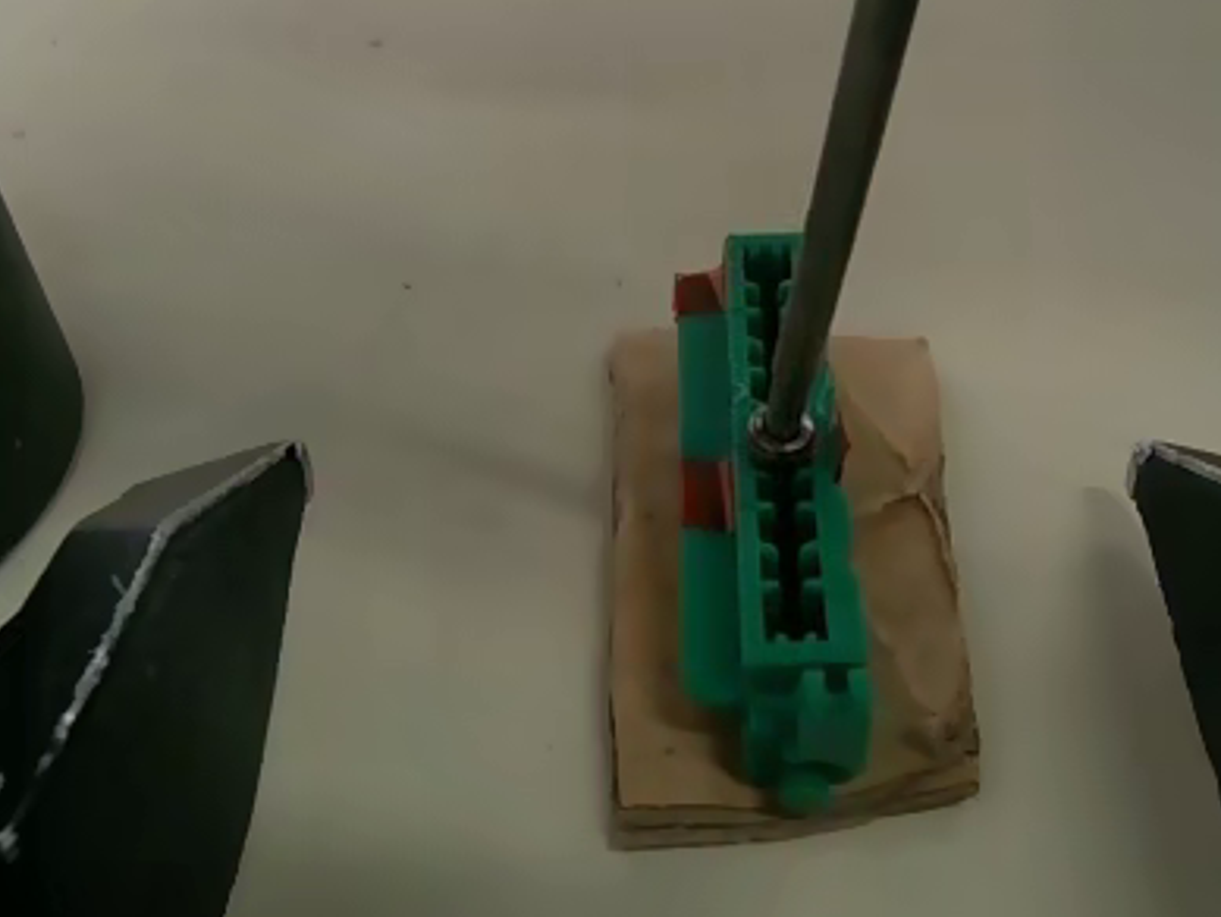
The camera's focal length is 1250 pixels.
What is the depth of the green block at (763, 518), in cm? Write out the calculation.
True span ≈ 4.4 cm
Endpoints: (745, 236), (783, 806)
Span in the image = √((783 - 745)² + (806 - 236)²) = 571 px
Distance from the camera = focal length × true span / span in the image = 1250 × 4.4 / 571 = 9.6 cm
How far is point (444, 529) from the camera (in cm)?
10.5
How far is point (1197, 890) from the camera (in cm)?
8.8
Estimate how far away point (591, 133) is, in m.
0.141
